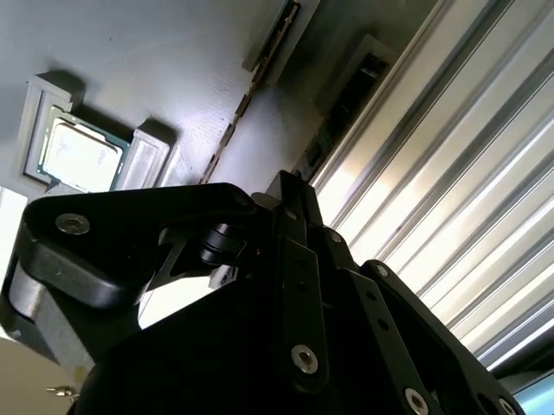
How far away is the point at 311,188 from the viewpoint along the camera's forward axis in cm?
14.5

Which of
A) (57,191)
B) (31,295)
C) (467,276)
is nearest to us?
(31,295)

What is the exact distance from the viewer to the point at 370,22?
5.76 inches

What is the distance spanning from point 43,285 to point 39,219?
0.045ft

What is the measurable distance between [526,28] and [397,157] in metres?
0.078

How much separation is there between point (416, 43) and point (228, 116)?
3.66 inches

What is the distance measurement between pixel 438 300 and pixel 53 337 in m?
0.226

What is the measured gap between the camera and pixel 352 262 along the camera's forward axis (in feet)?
0.360

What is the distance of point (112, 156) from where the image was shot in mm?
163

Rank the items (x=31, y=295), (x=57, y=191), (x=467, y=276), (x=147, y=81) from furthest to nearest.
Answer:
(x=467, y=276)
(x=57, y=191)
(x=147, y=81)
(x=31, y=295)

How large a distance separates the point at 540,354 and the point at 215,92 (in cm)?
29.6

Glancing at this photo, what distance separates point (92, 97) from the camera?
161mm

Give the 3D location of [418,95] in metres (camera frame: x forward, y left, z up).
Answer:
(0.166, -0.070, 0.054)

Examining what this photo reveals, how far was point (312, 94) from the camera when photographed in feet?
0.528

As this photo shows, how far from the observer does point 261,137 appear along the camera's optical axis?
0.170 metres

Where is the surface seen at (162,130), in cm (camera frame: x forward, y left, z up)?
(16.6, 5.5, 3.7)

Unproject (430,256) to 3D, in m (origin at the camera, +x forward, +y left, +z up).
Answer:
(0.212, -0.096, -0.031)

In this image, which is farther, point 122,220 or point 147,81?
point 147,81

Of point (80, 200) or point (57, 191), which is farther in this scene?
point (57, 191)

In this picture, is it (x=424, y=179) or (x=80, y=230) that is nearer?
(x=80, y=230)

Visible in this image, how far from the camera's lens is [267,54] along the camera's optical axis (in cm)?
13.3

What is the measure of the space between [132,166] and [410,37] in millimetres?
142

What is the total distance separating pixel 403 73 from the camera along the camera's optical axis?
162mm
